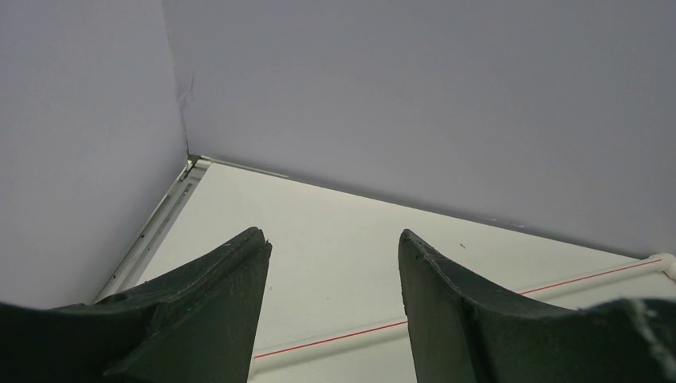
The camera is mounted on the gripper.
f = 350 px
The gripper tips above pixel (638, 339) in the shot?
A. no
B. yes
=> B
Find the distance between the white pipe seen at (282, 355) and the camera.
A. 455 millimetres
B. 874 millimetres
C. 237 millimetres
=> A
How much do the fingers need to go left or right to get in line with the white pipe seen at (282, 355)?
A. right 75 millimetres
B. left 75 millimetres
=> B
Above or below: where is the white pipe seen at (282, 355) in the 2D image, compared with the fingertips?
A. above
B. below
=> B
